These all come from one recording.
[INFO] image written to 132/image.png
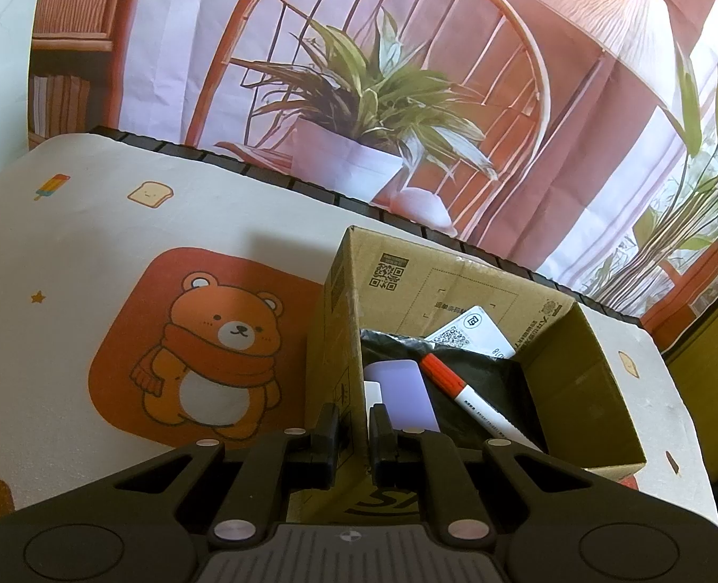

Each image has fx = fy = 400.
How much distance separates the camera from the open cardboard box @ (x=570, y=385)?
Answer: Approximately 0.286 m.
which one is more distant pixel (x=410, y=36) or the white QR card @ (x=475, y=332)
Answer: Pixel (x=410, y=36).
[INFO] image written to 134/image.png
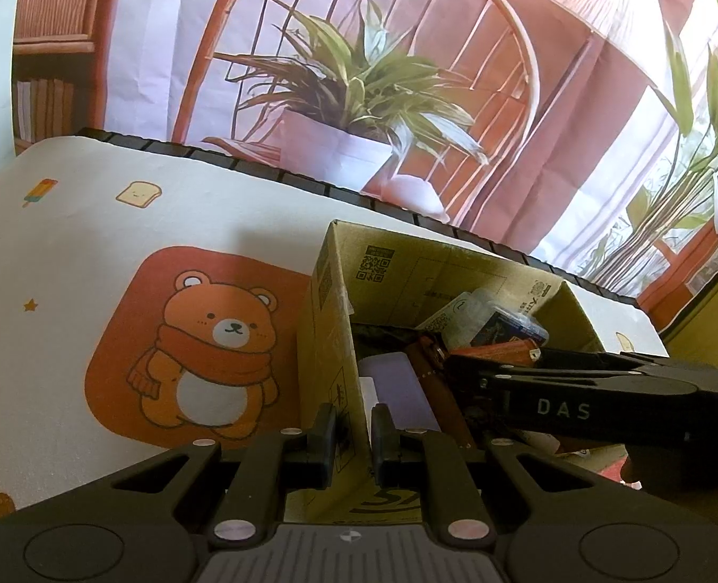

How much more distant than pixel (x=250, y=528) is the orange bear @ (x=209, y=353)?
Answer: Approximately 0.199 m.
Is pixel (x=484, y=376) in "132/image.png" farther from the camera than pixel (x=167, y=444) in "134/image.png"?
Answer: Yes.
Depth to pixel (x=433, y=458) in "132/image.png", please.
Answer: Approximately 0.083 m.
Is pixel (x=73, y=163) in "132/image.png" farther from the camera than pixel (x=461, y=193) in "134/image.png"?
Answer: No.
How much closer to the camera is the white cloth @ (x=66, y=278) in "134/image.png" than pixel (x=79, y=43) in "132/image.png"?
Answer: 0.102 m.
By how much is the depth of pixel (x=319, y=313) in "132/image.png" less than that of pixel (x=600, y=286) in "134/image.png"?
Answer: 0.326 m.
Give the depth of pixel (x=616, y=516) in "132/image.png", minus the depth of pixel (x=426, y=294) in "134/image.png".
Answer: -0.233 m.
